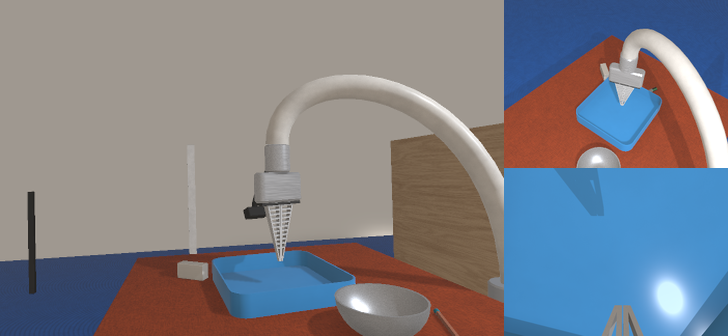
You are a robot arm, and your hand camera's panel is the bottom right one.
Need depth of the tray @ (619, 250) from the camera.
~14.8 cm
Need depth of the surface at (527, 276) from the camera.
~16.3 cm
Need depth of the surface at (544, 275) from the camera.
~16.1 cm
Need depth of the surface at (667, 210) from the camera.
~13.1 cm
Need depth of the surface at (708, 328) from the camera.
~18.1 cm
